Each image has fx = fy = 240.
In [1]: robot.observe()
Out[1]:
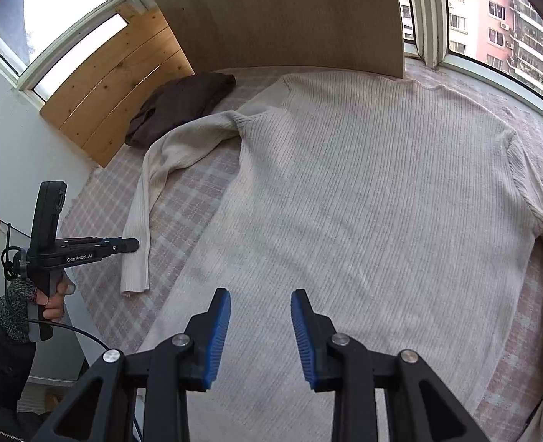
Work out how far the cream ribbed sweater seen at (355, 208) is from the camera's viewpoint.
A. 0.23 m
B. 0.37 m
A
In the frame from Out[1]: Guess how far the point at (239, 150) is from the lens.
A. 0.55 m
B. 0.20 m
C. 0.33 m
C
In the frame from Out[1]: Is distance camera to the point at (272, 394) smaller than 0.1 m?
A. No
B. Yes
A
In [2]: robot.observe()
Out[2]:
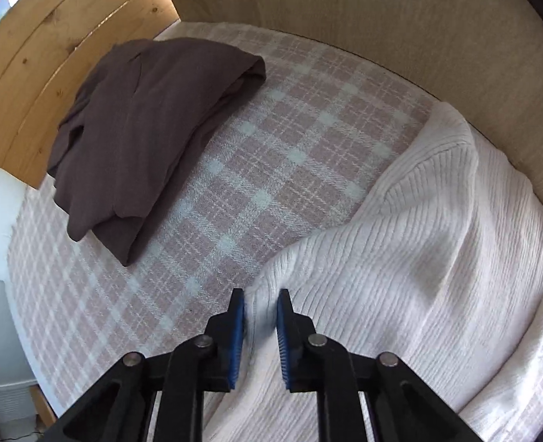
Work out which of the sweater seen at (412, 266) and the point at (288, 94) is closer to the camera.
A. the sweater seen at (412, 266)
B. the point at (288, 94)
A
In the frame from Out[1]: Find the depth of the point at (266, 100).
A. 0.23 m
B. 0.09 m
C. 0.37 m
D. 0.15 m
C
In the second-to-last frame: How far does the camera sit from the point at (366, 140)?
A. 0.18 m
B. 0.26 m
B
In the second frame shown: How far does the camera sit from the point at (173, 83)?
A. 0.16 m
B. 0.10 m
A
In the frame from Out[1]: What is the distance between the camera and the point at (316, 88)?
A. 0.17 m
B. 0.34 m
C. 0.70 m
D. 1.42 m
B
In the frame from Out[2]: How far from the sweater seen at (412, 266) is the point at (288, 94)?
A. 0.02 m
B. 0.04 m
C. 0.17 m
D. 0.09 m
C
